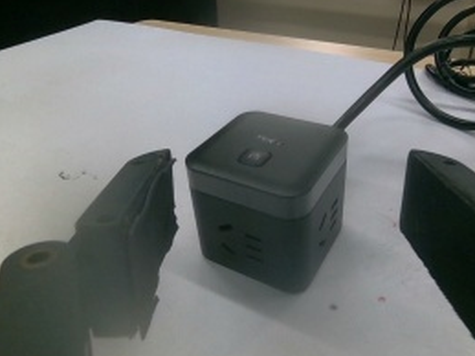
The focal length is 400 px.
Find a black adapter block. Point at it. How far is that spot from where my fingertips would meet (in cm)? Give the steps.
Where the fingertips would meet: at (283, 175), depth ~ 11.2 cm
Black adapter block: at (268, 166), depth ~ 16.6 cm
Ahead = object depth - fingertip depth = 16.6 - 11.2 = 5.4 cm
Right of the fingertips ~ -0.2 cm
Down from the fingertips ~ -0.1 cm
Distance = sqrt(ahead**2 + right**2 + down**2) = sqrt(5.4**2 + (-0.2)**2 + (-0.1)**2) = 5.4 cm
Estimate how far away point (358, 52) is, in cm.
51.2
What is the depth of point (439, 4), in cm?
30.0
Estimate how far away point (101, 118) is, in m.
0.35
